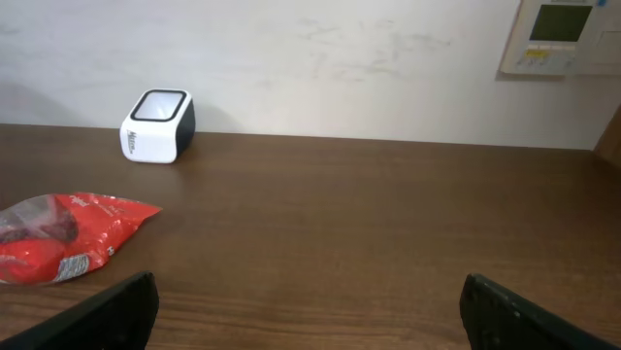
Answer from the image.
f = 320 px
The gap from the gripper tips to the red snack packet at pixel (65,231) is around 32.2 centimetres.
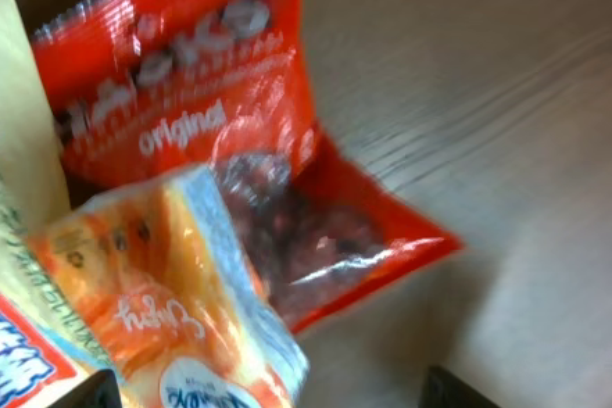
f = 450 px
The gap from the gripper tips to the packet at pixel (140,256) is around 4.6 centimetres.
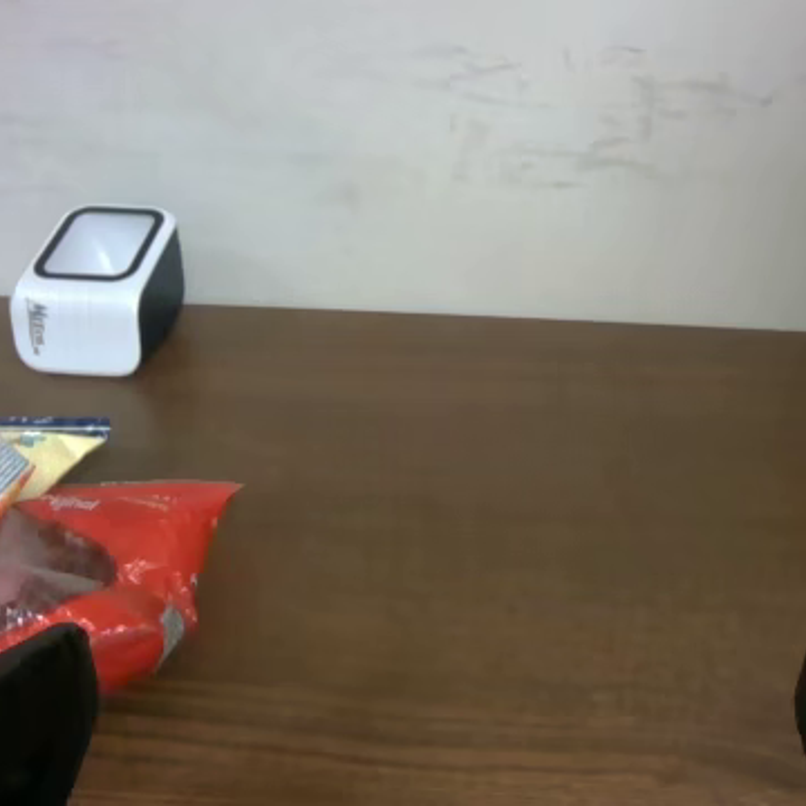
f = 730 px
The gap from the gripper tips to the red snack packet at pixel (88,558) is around 25.1 centimetres.
